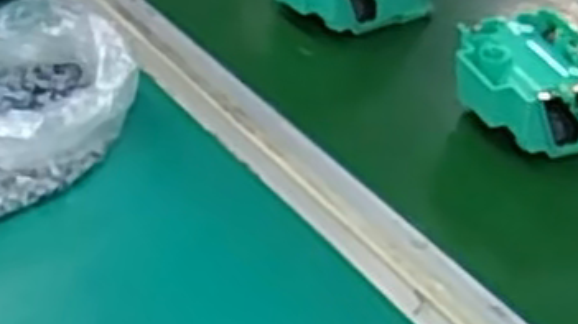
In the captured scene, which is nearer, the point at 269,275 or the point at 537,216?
the point at 269,275

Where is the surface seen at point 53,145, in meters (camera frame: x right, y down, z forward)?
(-0.104, -0.007, 0.490)

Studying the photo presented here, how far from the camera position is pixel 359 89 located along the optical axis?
1.971ft

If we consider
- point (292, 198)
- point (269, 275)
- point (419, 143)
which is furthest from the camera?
point (419, 143)

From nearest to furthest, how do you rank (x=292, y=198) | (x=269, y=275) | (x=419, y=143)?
(x=269, y=275) < (x=292, y=198) < (x=419, y=143)

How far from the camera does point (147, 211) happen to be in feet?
1.594

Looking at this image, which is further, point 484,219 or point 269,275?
point 484,219

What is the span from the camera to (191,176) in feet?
1.658

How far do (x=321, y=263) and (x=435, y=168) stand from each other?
0.099 meters

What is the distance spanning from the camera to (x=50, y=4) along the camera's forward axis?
537 mm

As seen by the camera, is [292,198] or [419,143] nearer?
[292,198]

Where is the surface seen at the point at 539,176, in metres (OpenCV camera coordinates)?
(0.117, 0.007, 0.522)

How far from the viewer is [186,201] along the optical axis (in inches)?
19.33

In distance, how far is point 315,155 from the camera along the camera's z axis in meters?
0.522

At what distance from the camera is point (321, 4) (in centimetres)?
60.1

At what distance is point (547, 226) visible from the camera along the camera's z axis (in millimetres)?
492

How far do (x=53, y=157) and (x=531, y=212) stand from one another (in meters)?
0.214

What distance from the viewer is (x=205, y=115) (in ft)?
1.804

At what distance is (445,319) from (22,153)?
19.5 centimetres

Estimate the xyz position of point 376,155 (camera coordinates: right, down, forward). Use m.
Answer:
(0.043, -0.003, 0.546)

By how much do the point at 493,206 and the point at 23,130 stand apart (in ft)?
0.691

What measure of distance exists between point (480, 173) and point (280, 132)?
0.316 ft

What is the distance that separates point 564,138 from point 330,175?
0.109m
